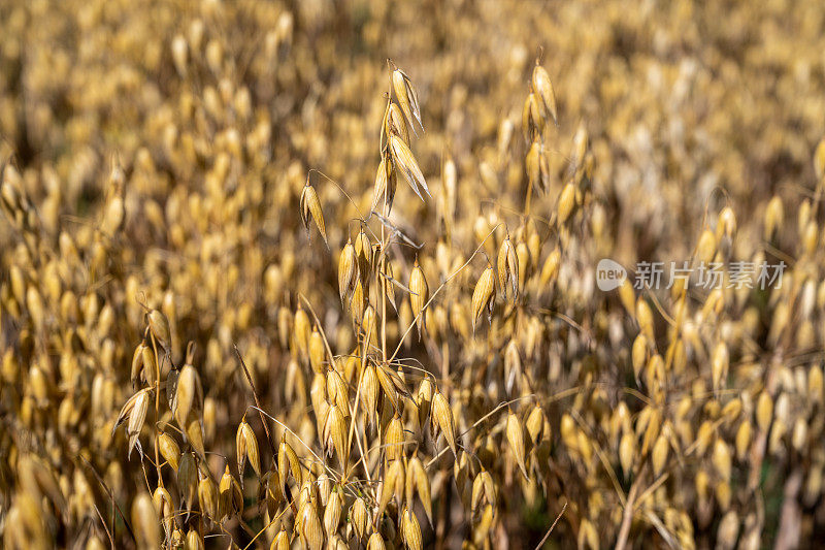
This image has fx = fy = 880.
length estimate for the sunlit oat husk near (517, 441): 2.1 cm
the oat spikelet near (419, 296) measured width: 0.6 cm
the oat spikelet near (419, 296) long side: 2.4 cm
